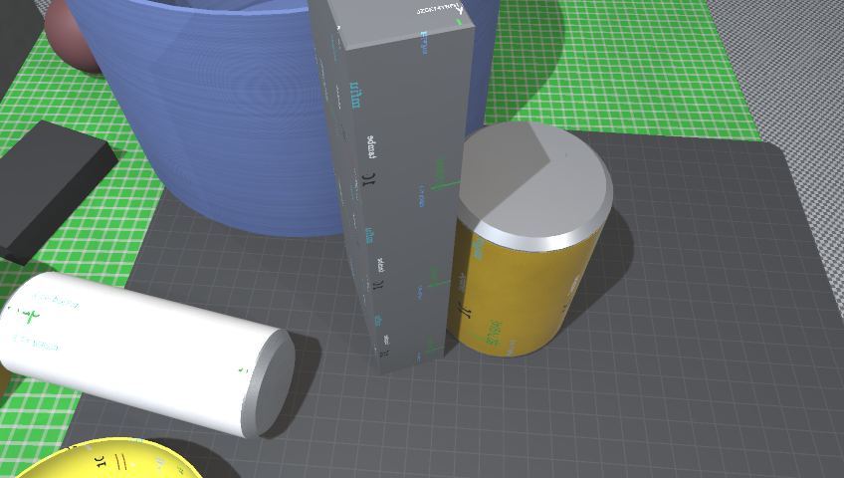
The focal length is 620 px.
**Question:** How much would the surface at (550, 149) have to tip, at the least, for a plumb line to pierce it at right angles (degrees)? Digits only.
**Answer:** 0

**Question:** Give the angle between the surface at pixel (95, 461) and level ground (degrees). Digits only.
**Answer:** 60

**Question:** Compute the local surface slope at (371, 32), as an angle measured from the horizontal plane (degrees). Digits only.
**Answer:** 0

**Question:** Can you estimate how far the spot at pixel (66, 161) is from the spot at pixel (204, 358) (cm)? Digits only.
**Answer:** 19

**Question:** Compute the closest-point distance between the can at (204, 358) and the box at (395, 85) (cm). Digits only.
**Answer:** 4

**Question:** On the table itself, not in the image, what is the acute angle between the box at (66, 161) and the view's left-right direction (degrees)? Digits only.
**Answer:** 69

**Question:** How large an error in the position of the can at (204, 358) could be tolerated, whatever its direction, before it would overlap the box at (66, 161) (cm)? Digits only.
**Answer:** 5

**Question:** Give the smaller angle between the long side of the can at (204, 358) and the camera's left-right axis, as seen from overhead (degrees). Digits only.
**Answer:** 15

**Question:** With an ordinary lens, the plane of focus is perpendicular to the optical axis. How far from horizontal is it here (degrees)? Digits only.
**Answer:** 35

